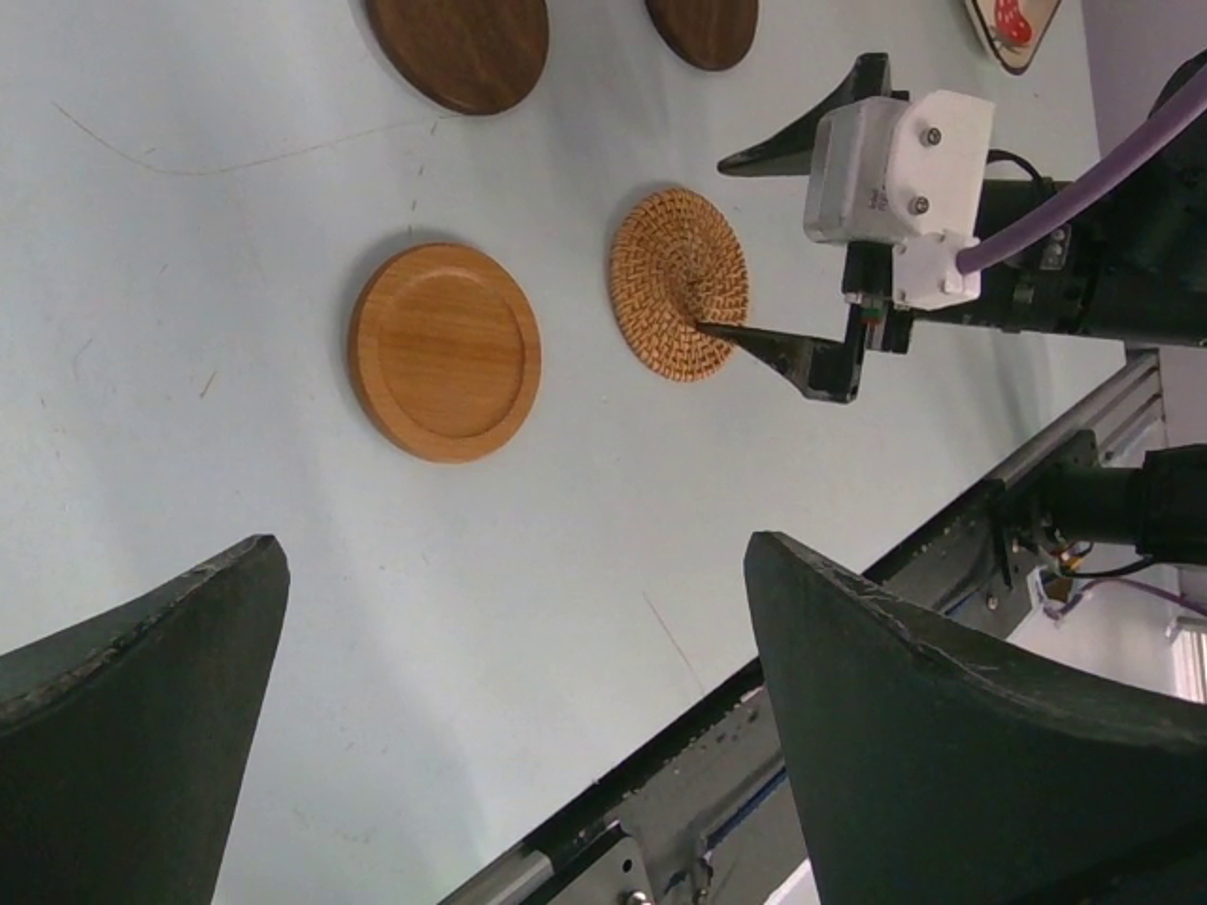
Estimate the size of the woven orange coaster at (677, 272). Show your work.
Physical span: about 9.6 cm
Edge pixels: (656, 194), (702, 377)
Span in the image = sqrt((702 - 656)^2 + (377 - 194)^2) = 189 px
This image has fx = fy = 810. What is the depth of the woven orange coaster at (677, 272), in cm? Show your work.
Distance from the camera = focal length * physical span / span in the image = 810 * 9.6 / 189 = 41.1 cm
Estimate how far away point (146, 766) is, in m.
0.09
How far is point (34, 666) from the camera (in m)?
0.09
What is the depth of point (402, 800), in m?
0.33
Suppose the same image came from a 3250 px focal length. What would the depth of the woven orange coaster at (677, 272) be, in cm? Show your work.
Distance from the camera = focal length * physical span / span in the image = 3250 * 9.6 / 189 = 165.1 cm
